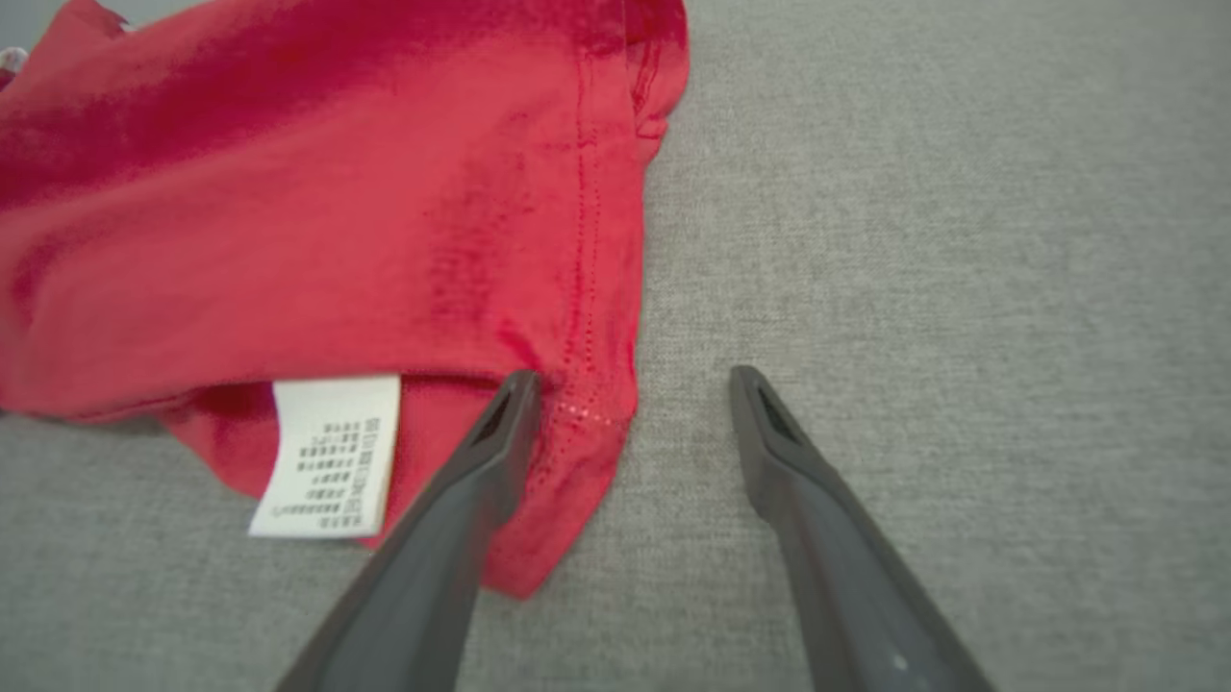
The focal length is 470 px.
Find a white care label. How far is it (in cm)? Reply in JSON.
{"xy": [322, 503], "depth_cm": 9.0}
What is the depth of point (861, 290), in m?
0.112
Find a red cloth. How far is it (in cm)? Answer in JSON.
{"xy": [322, 179], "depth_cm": 14.3}
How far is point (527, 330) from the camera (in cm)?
11.2
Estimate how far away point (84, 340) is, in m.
0.120
